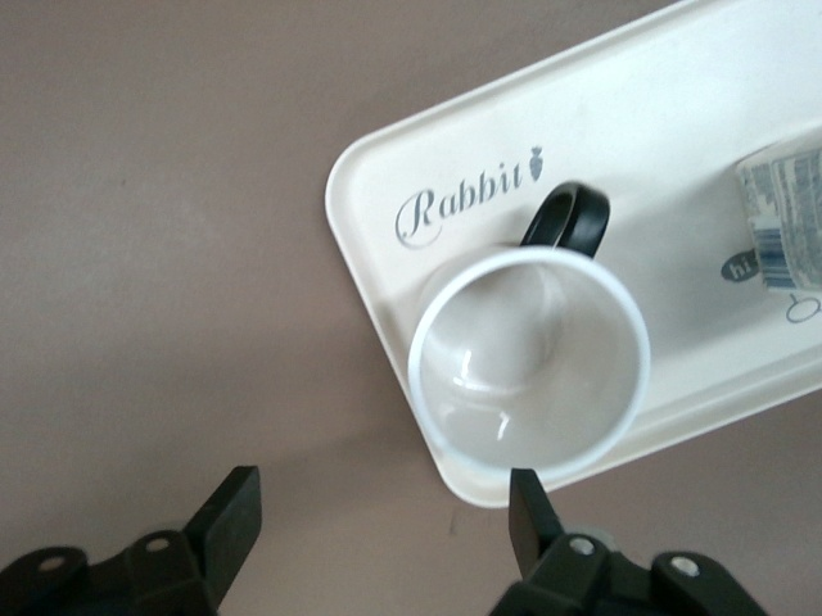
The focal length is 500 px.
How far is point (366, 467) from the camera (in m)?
0.30
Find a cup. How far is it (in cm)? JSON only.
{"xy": [529, 353], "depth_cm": 27.9}
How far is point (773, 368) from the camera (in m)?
0.29
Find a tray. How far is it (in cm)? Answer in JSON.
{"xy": [646, 114], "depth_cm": 25.7}
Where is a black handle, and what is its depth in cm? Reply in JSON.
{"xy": [569, 221], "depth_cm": 19.8}
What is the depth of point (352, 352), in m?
0.28
